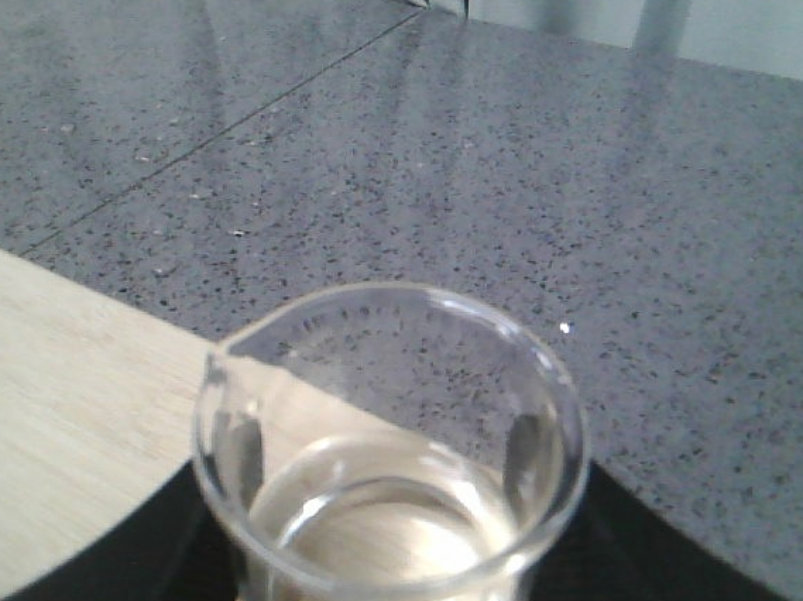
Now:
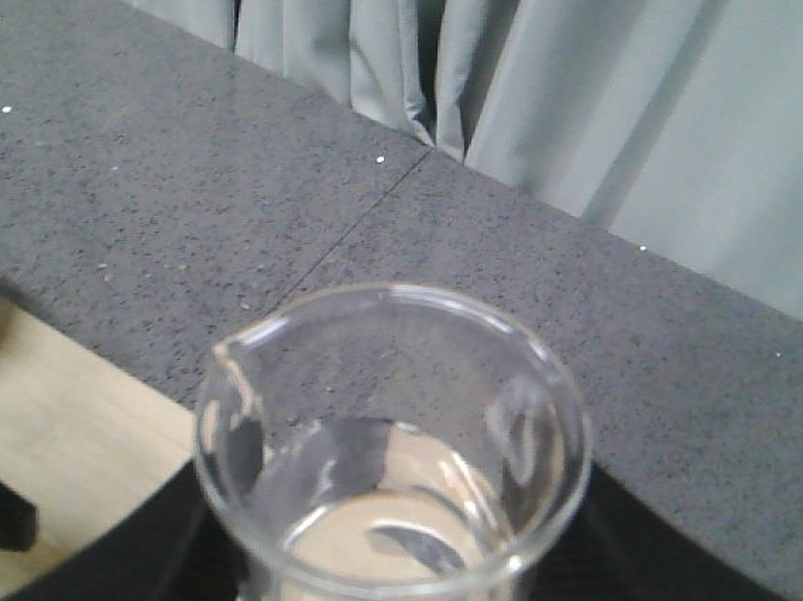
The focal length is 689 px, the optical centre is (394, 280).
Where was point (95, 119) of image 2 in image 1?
[6, 21]
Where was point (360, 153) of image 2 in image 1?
[330, 19]
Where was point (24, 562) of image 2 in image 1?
out of view
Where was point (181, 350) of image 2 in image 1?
[35, 206]
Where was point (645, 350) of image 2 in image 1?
[739, 159]
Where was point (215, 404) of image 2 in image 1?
moved
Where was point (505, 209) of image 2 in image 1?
[522, 47]
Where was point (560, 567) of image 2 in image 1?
on the gripper
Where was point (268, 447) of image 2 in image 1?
moved
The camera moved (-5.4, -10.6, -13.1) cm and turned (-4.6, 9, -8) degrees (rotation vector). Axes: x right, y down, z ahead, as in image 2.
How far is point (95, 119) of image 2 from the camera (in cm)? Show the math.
Match in image 1: (6, 21)
Lens distortion: small
Corrected for the turn = (6, 21) rotated by (4.6, -9, 8) degrees = (-119, -146)
Shift in y = -146 - 119 = -265 px
Pixels from centre = -146 - 280 = -426 px
Depth = (focal length × move down - pixels from centre × move ahead) / shift = (689 × (-10.6) - (-426) × (-13.1)) / (-265) = (-7303.4 - 5580.6) / (-265) = -12884 / (-265) = 48.6 cm
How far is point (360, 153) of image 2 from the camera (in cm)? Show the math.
Match in image 1: (330, 19)
Lens distortion: small
Corrected for the turn = (330, 19) rotated by (4.6, -9, 8) degrees = (258, -68)
Shift in y = -68 - 153 = -221 px
Pixels from centre = -68 - 280 = -348 px
Depth = (focal length × move down - pixels from centre × move ahead) / shift = (689 × (-10.6) - (-348) × (-13.1)) / (-221) = (-7303.4 - 4558.8) / (-221) = -11862.2 / (-221) = 53.7 cm
